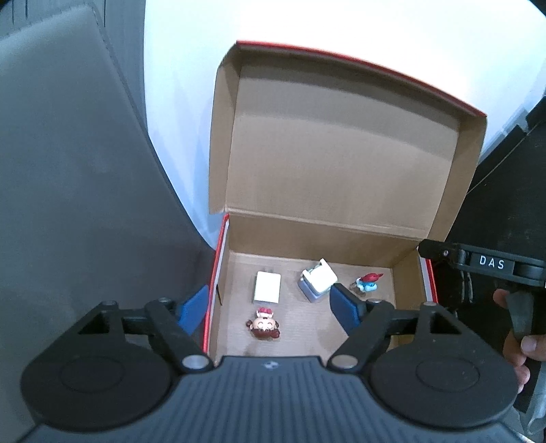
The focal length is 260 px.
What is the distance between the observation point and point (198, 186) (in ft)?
1.451

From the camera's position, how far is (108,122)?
162 mm

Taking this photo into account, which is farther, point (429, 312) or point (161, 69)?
point (161, 69)

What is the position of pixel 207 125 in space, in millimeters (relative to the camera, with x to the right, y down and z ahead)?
(-93, -151, 345)

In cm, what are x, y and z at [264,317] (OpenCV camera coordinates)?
(-0.9, 12.8, 34.5)

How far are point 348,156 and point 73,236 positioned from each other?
302mm

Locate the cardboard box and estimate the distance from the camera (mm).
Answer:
[403,262], 408 mm

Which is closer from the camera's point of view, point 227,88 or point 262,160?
point 227,88

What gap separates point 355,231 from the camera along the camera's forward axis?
352 millimetres

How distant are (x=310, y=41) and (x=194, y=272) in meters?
0.342

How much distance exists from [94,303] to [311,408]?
0.181 meters

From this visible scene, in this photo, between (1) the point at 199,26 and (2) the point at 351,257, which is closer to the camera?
(1) the point at 199,26

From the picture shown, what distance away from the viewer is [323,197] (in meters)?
0.328

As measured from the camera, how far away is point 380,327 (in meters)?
0.077

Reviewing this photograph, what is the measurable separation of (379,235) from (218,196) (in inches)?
9.38

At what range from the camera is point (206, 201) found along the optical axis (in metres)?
0.469

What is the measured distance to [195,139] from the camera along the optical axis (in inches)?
14.41

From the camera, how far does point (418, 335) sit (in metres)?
0.067
